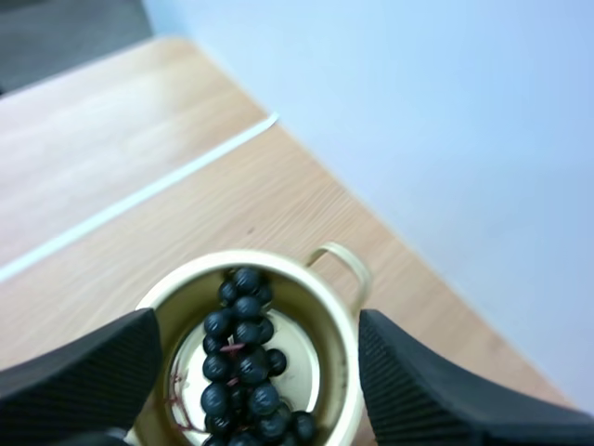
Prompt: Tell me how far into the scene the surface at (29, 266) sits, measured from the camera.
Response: approx. 333 mm

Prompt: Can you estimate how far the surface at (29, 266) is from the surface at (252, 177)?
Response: approx. 232 mm

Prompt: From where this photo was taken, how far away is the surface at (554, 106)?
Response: approx. 191 mm

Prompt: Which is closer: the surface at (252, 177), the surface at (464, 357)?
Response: the surface at (464, 357)

